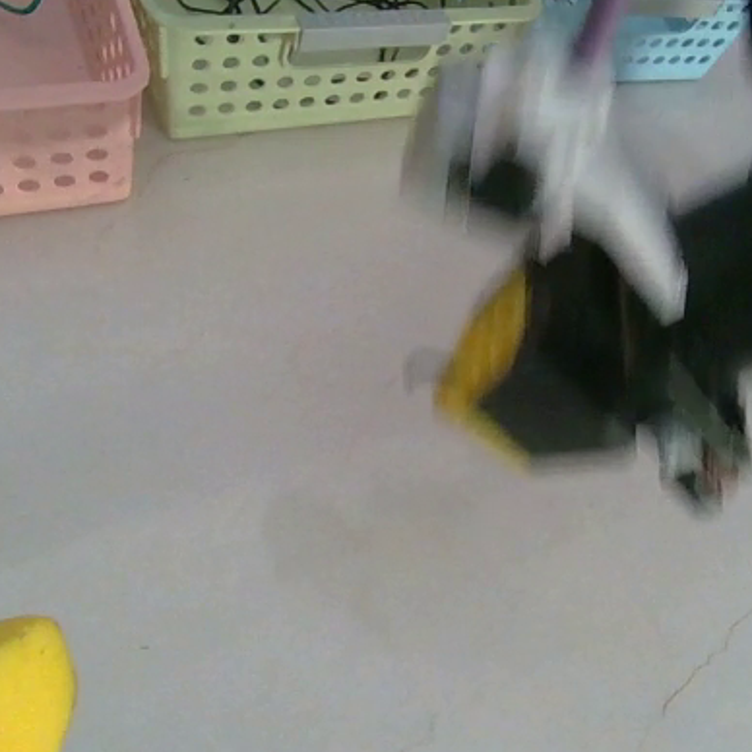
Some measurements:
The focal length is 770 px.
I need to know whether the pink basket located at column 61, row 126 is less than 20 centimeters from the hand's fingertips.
No.
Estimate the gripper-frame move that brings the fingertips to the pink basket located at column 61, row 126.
Left: 15.7 centimeters, up: 2.8 centimeters, forward: 24.9 centimeters.
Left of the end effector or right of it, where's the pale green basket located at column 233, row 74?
Left.
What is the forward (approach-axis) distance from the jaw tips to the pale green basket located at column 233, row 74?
31.8 centimeters.
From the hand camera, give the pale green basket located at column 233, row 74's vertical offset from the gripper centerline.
Up: 4.2 centimeters.
